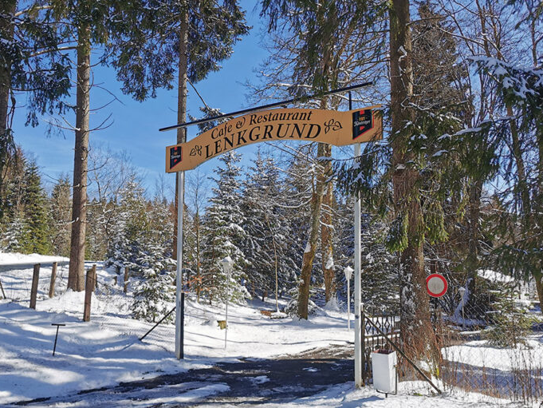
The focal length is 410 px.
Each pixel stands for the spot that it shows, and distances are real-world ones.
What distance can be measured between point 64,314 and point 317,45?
9393 mm

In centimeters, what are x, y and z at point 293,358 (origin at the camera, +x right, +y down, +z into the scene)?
(60, 415, 1114)

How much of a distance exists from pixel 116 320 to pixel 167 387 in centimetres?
525

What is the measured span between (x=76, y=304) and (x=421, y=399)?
10590mm

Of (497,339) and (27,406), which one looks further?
(497,339)

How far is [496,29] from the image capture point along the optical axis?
15.3m

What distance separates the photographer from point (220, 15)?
1637 cm

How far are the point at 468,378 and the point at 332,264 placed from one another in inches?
484

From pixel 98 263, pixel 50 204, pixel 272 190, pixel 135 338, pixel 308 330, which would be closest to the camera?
pixel 135 338

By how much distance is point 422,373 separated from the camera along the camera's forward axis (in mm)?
6384

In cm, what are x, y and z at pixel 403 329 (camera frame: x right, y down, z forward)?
(234, 222, 739)

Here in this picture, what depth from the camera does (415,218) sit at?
7336mm

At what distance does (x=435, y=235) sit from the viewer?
746 cm

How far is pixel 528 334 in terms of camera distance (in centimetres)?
1396

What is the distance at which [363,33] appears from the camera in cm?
733

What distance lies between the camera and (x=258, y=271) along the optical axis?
3292cm

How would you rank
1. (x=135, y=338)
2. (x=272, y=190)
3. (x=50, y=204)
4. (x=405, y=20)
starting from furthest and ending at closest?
(x=50, y=204) → (x=272, y=190) → (x=135, y=338) → (x=405, y=20)

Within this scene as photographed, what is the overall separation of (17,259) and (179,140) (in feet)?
59.7

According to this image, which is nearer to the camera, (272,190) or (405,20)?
(405,20)

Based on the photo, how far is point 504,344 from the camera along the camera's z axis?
12.3 metres

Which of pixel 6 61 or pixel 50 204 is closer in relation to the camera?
pixel 6 61

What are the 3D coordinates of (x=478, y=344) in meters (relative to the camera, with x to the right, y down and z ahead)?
(6.50, 4.42, 13.18)

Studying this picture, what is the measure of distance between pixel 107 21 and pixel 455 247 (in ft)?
44.4
